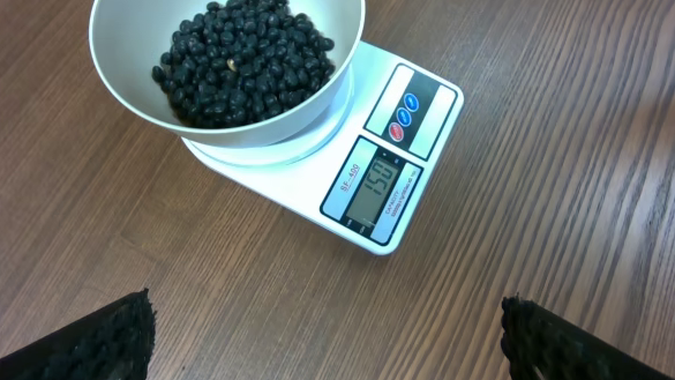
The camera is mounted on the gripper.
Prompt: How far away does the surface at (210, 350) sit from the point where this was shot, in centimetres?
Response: In this image, the depth of the surface at (210, 350) is roughly 26.6 cm.

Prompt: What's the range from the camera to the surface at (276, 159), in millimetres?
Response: From the lens, the surface at (276, 159) is about 268 mm away.

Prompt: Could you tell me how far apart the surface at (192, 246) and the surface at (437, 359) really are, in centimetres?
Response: The direct distance between the surface at (192, 246) and the surface at (437, 359) works out to 19.8 cm.

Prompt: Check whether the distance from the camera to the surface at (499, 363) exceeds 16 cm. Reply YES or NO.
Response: YES

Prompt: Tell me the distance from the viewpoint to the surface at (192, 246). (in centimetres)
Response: From the lens, the surface at (192, 246) is about 28.7 cm away.

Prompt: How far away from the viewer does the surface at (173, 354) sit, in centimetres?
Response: The surface at (173, 354) appears at a camera distance of 26.6 cm.

